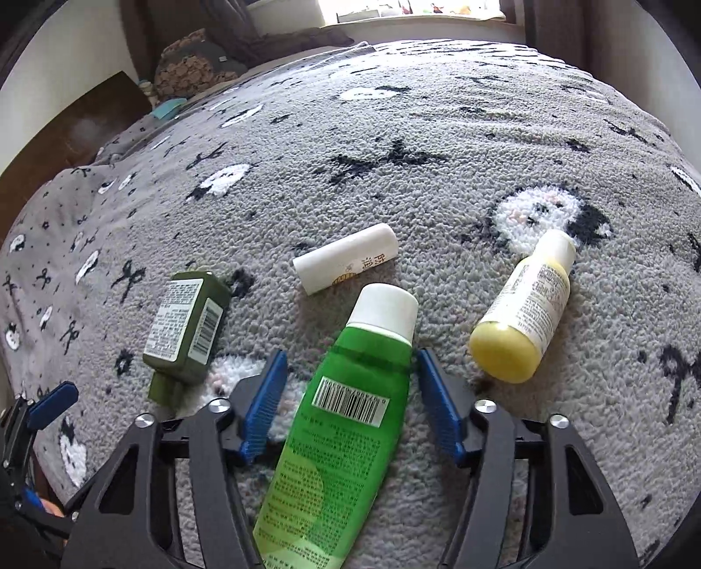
the white tube located at x=346, y=258 distance from viewpoint = 13.2 centimetres
the spot at pixel x=149, y=269 depth from viewpoint = 21.1 centimetres
point-to-point distance the spot at pixel x=233, y=305–the white tube located at x=346, y=258 = 7.8 centimetres
the spot at pixel x=310, y=307 depth estimate = 14.1 centimetres
